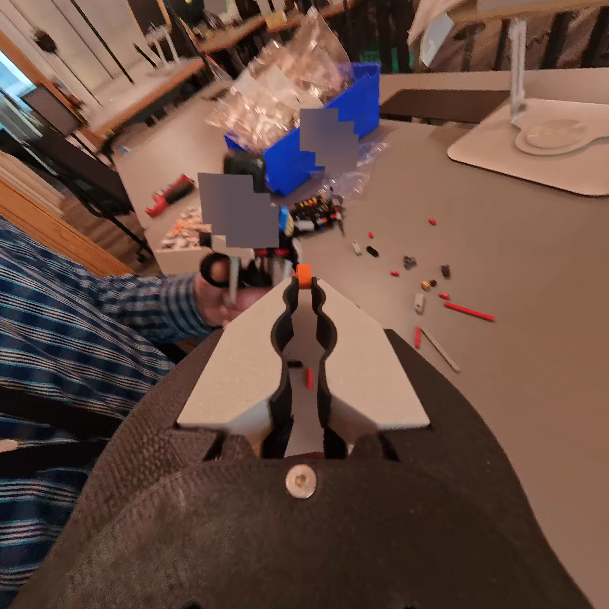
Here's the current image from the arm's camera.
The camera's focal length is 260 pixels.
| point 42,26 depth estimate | 432.4 cm. |
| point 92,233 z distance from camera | 308.6 cm. |
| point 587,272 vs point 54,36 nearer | Point 587,272. |
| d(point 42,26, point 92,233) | 444.7 cm. |
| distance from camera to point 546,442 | 20.2 cm. |
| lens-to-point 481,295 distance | 28.1 cm. |
